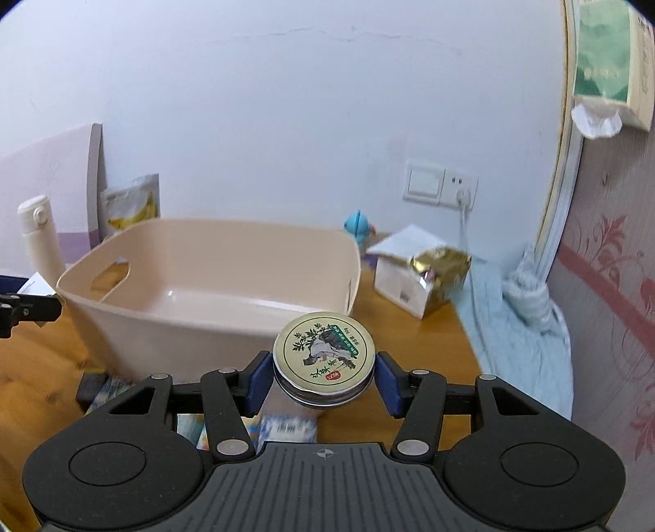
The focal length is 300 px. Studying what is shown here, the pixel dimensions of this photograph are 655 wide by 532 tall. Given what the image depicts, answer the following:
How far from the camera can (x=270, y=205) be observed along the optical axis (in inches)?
26.93

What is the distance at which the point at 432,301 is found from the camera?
1.356 feet

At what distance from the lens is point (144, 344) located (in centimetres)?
21.2

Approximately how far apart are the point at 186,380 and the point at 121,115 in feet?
2.433

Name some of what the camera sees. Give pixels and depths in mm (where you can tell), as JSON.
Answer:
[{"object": "pale green printed lid", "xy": [323, 348], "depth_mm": 131}, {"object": "wooden worktop", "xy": [32, 368]}]

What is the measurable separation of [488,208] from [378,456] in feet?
2.433

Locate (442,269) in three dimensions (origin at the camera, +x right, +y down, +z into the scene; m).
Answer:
(0.170, -0.027, 0.419)

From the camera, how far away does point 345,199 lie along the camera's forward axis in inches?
26.32

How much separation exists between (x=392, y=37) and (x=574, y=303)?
2.341 ft

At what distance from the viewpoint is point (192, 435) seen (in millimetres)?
219

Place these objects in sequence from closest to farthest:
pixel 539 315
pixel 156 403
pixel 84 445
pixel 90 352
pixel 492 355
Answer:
pixel 84 445 < pixel 156 403 < pixel 90 352 < pixel 492 355 < pixel 539 315

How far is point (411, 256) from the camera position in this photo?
0.430 meters

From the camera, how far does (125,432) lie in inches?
2.13

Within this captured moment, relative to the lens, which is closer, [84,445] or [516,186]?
[84,445]

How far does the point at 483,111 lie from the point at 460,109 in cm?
5.7

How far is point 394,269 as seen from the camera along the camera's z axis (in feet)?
1.427

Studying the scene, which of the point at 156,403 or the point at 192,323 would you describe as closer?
the point at 156,403

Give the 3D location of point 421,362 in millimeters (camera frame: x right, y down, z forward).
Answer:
(115, 88, 343)
